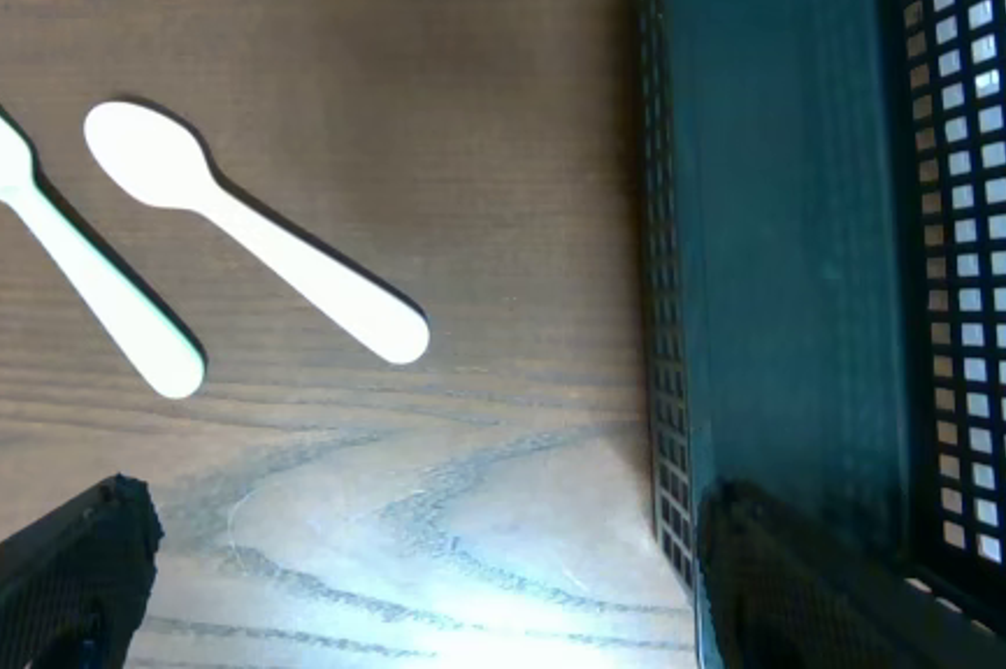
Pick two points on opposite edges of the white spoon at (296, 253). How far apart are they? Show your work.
Actual size ≈ 16.5 cm
Endpoints: (88, 115), (426, 340)
Size in the image = √((426 - 88)² + (340 - 115)²) = 406 px
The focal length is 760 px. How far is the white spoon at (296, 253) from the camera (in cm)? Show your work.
Distance from the camera = focal length × actual size / size in the image = 760 × 16.5 / 406 = 30.9 cm
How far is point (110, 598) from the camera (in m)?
0.09
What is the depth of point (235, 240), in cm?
30.5
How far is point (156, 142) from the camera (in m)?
0.30
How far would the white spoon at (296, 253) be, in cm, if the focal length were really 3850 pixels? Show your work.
Distance from the camera = focal length × actual size / size in the image = 3850 × 16.5 / 406 = 156.5 cm
